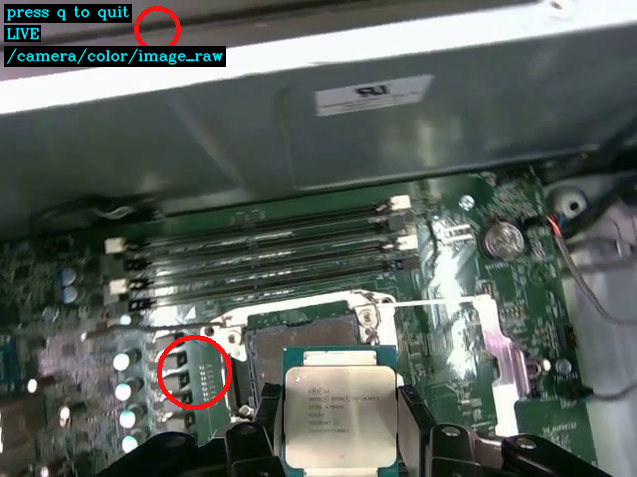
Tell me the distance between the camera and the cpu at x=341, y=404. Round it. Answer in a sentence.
In camera coordinates, the cpu at x=341, y=404 has a depth of 6 inches.
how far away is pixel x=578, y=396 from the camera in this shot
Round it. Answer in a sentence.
The z-distance from the camera to pixel x=578, y=396 is 8 inches.
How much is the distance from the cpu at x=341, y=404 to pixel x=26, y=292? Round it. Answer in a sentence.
A string stretched from the cpu at x=341, y=404 to pixel x=26, y=292 would measure 7 inches.
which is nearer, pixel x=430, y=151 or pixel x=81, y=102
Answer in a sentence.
Of pixel x=430, y=151 and pixel x=81, y=102, the lower depth value goes to pixel x=81, y=102.
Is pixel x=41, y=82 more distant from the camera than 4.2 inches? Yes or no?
no
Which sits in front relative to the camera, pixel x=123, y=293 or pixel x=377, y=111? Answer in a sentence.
Of pixel x=377, y=111 and pixel x=123, y=293, the one nearer the lens is pixel x=377, y=111.
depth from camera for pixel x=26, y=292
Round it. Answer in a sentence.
The camera is separated from pixel x=26, y=292 by 8 inches.
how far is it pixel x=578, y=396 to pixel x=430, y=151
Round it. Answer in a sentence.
The real-world distance between pixel x=578, y=396 and pixel x=430, y=151 is approximately 6 inches.
